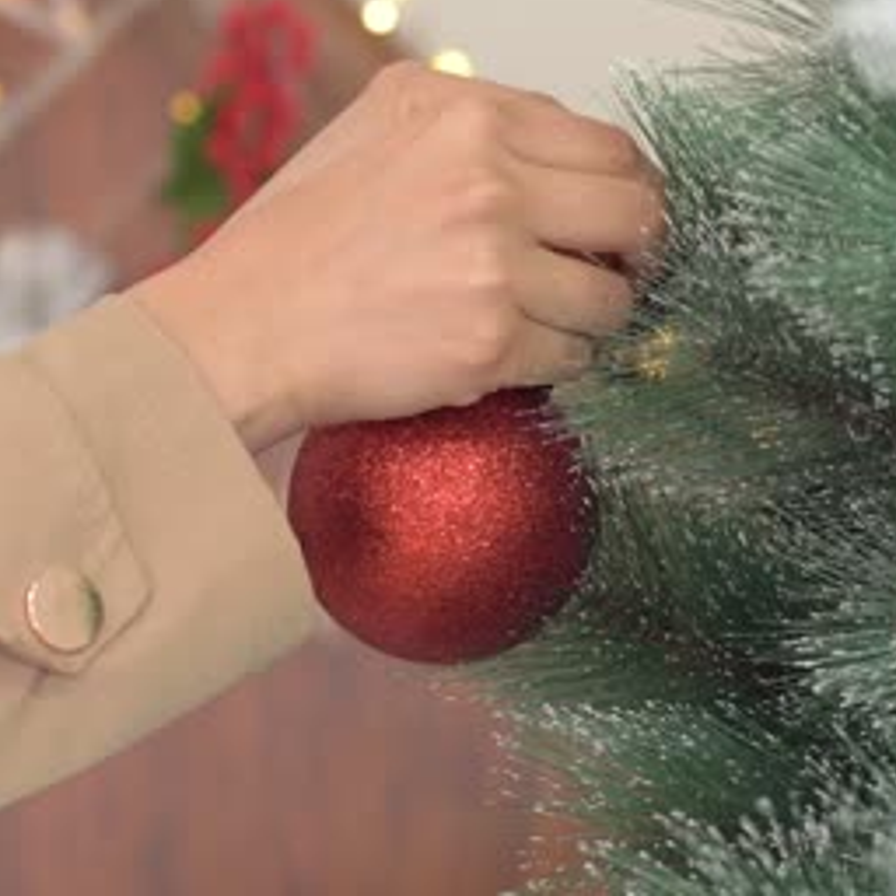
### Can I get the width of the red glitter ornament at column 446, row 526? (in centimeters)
7.8

